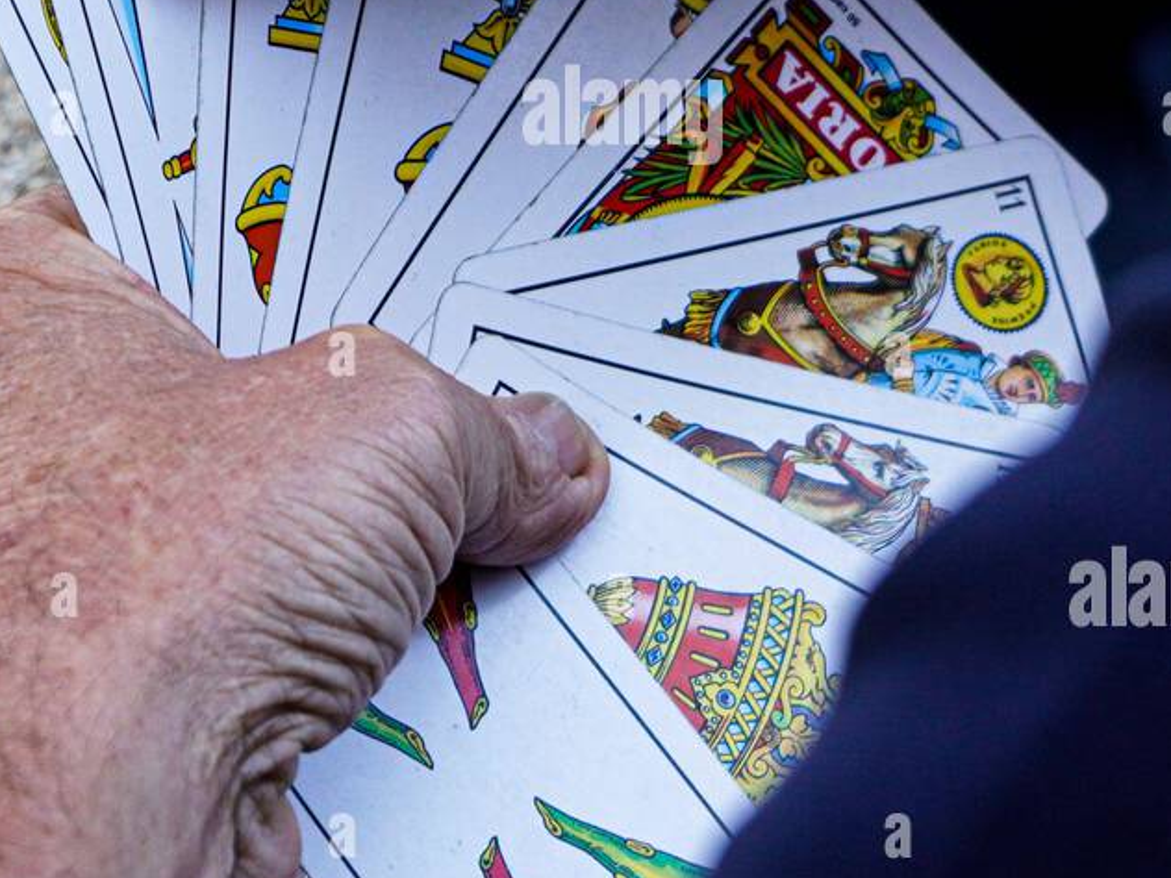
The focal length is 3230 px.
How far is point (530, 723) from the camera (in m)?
0.44
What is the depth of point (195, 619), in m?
0.39
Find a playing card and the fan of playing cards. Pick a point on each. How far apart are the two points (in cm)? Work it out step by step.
Playing card: at (856, 278), depth ≈ 47.8 cm
Fan of playing cards: at (582, 275), depth ≈ 46.9 cm
Gap across the image ≈ 4.1 cm
Depth gap = 47.8 - 46.9 = 0.9 cm
Distance = √(gap across the image² + depth gap²) = √(4.1² + 0.9²) = 4.2 cm
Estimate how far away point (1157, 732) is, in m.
0.32
